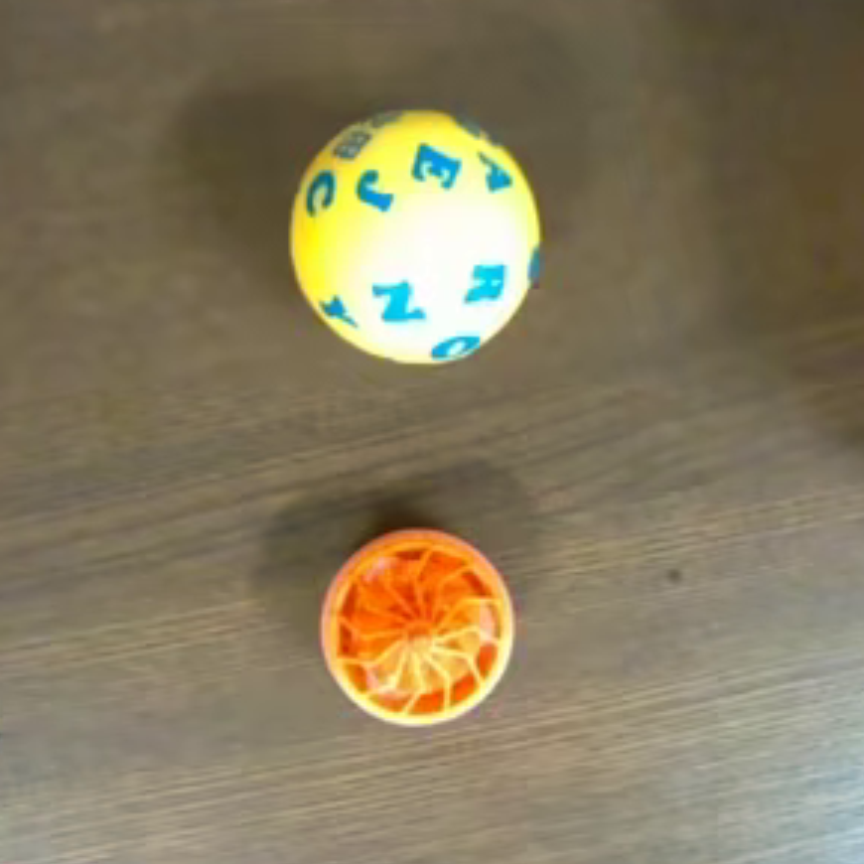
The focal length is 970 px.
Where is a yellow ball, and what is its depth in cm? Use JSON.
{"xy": [415, 210], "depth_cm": 23.1}
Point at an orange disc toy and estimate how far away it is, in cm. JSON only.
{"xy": [415, 621], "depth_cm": 25.5}
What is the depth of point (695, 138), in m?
0.30
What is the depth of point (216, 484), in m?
0.29
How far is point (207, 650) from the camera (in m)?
0.28
